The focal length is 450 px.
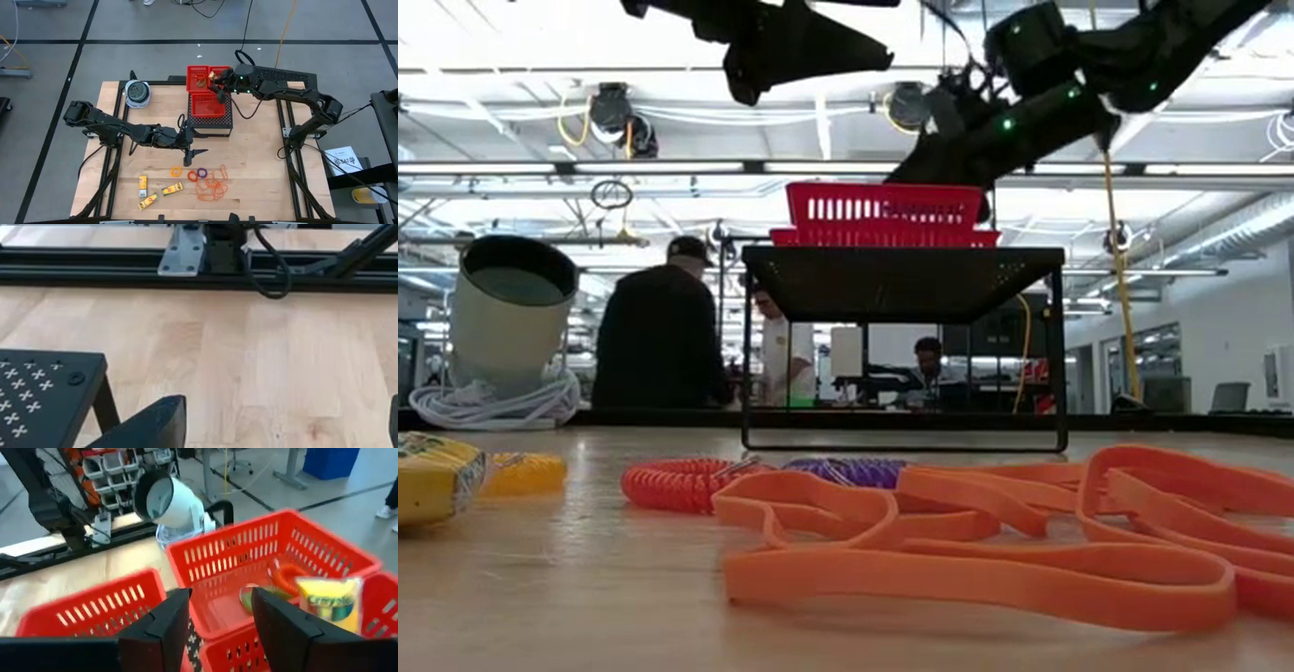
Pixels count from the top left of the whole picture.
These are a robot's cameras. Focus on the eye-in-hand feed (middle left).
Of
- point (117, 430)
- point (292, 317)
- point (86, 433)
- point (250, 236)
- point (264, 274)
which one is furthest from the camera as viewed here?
point (250, 236)

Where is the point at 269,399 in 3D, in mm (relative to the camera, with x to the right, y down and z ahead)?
(65, 58, 412)

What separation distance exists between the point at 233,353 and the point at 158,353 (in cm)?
7.8

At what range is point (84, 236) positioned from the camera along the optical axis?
705 millimetres

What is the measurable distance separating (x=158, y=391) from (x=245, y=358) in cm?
9.4

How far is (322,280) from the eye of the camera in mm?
532

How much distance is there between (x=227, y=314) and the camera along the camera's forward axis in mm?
518

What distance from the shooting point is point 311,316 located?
505 millimetres

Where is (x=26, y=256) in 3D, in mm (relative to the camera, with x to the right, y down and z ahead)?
(-234, -110, 642)

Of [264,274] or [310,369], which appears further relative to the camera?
[264,274]

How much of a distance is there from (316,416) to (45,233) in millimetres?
530

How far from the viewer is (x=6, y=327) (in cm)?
53.4

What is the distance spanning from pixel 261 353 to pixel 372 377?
4.44 inches

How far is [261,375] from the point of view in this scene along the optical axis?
17.21 inches

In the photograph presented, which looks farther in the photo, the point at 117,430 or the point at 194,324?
the point at 194,324

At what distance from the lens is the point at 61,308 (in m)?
0.555

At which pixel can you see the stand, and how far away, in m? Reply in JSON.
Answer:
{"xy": [10, 416], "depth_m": 0.237}

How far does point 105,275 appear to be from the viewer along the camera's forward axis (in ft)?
1.904
